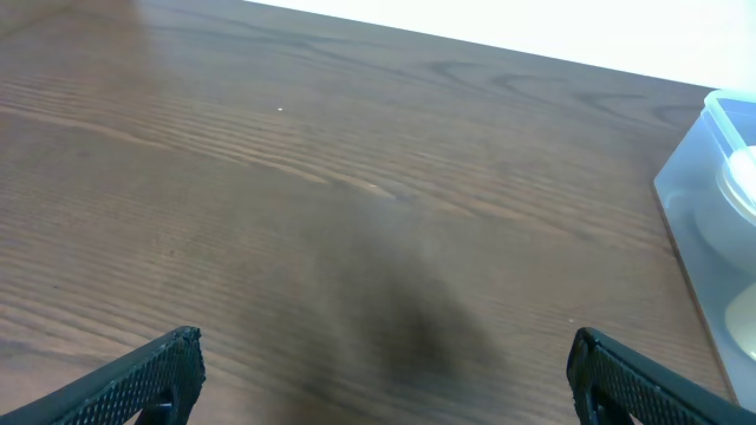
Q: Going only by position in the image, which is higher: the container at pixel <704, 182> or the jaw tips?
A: The container at pixel <704, 182>
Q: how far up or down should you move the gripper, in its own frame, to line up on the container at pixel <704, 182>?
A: 4.4 centimetres down
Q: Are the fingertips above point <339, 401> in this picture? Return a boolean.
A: True
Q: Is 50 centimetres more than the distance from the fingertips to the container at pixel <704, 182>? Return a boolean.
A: True
